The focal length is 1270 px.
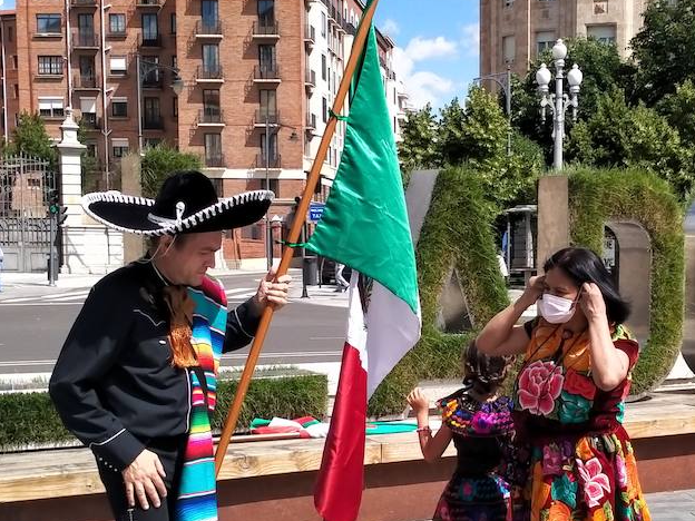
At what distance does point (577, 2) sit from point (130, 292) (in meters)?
59.0

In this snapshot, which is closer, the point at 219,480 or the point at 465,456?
the point at 465,456

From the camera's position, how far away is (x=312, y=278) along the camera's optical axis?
41998 millimetres

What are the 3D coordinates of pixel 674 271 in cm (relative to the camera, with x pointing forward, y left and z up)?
(909, -237, -7)

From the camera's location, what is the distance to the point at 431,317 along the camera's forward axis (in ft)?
27.8

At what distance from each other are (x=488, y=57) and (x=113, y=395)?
6218cm

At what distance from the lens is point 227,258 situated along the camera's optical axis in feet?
226

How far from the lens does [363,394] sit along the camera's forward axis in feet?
17.0

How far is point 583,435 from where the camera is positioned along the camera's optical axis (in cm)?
446

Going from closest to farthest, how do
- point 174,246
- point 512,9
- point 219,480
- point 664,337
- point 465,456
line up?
point 174,246, point 465,456, point 219,480, point 664,337, point 512,9

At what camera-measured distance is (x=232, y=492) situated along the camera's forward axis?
734 cm

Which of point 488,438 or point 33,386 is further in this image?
point 33,386

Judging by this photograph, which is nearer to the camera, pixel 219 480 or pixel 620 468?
pixel 620 468

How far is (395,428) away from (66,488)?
219 centimetres

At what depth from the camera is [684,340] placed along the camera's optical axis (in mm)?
9590

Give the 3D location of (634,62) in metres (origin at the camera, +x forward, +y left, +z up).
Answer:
(53.07, -11.97, 8.25)

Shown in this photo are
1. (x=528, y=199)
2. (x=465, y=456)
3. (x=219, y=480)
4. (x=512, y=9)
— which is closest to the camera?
(x=465, y=456)

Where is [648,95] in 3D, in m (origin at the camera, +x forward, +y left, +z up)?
(51.04, -12.12, 6.66)

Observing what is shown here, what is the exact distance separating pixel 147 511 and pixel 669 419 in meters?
5.09

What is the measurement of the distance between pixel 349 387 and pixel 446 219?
3.42m

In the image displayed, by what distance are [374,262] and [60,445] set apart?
319 cm

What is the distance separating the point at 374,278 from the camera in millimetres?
5216

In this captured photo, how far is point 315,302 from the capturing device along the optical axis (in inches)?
1357
